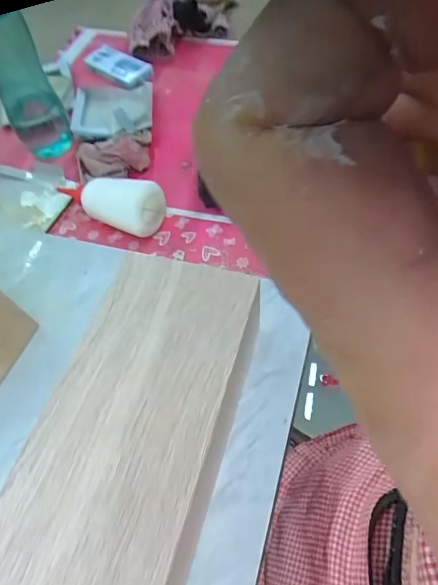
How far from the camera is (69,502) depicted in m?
0.282

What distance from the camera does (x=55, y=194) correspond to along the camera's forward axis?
23.29 inches

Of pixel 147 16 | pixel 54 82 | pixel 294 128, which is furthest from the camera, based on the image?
pixel 147 16

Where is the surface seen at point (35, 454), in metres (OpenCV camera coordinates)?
(-0.126, 0.111, 0.300)

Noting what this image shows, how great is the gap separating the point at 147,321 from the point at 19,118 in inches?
17.61

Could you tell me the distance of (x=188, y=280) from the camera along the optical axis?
14.62 inches

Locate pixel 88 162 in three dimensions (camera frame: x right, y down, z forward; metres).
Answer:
(-0.179, -0.178, 0.605)

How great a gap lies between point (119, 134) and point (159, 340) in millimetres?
389

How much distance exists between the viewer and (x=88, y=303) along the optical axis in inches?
18.57

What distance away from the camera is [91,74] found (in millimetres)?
770

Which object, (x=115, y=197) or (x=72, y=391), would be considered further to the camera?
(x=115, y=197)

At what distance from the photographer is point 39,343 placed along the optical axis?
0.458 metres

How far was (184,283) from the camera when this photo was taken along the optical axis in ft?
1.217

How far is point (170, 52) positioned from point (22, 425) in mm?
644

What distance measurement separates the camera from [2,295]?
1.382 feet

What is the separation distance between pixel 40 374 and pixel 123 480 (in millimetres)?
194

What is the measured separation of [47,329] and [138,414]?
8.00 inches

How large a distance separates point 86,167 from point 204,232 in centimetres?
20.7

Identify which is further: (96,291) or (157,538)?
(96,291)

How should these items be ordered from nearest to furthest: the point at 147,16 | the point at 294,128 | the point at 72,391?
the point at 72,391 < the point at 294,128 < the point at 147,16

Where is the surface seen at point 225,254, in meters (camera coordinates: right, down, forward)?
(0.007, -0.044, 0.515)

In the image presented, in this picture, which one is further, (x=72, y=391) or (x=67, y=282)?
(x=67, y=282)

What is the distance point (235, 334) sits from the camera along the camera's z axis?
346mm
